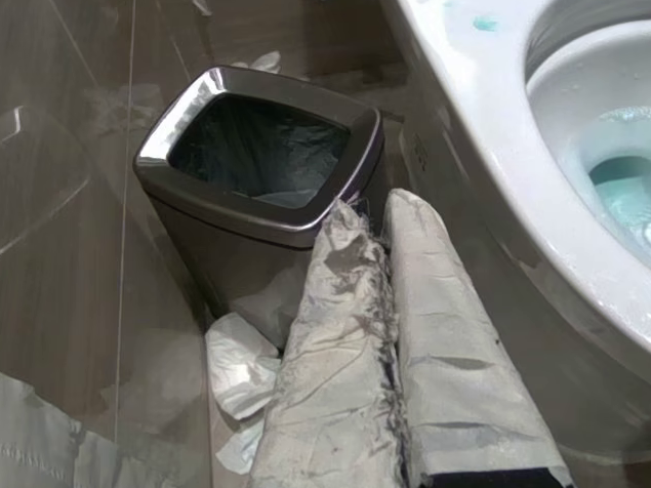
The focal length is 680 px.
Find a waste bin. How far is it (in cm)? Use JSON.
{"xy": [260, 149], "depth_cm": 75.2}
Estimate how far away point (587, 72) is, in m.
0.570
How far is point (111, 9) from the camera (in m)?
0.746
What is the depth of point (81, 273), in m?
0.487
